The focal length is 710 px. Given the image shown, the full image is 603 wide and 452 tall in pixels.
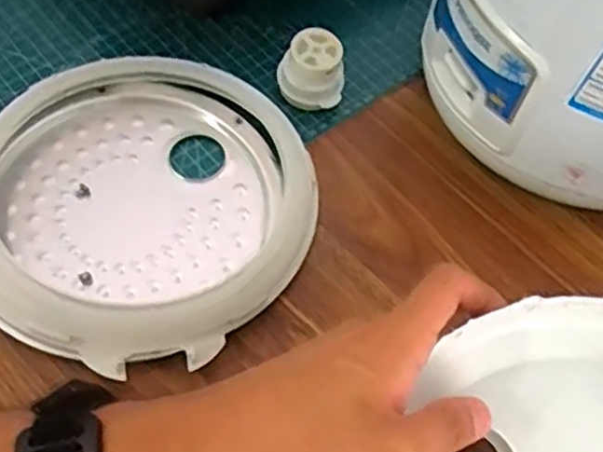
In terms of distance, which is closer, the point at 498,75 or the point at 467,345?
the point at 467,345

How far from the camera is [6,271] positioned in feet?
1.183

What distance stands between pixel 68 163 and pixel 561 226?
0.297 metres

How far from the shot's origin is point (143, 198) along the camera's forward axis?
41.3 centimetres

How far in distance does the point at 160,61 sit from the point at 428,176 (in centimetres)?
17.9

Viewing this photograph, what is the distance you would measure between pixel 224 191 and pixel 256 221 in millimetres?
27

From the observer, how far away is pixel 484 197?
1.445ft

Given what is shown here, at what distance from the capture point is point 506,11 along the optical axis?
358 mm

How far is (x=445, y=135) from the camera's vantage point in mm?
458

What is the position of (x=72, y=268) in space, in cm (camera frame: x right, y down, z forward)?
(-12.5, 2.3, 38.4)

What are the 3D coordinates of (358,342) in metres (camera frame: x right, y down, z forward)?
(0.023, 0.046, 0.283)

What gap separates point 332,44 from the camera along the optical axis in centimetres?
43.9

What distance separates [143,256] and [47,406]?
0.135 meters

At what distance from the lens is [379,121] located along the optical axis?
1.517 ft

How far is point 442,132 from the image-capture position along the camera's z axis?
0.459m

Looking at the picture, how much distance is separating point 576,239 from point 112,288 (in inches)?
10.65

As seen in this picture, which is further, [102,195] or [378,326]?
[102,195]

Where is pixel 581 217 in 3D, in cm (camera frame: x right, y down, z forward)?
(16.8, -0.5, 43.4)

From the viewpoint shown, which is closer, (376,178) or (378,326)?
(378,326)

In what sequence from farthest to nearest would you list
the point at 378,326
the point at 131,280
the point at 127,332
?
the point at 131,280 → the point at 127,332 → the point at 378,326

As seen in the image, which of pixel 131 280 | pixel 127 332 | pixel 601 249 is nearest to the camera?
pixel 127 332

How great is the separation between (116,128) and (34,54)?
9.3cm

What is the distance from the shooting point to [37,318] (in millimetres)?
349
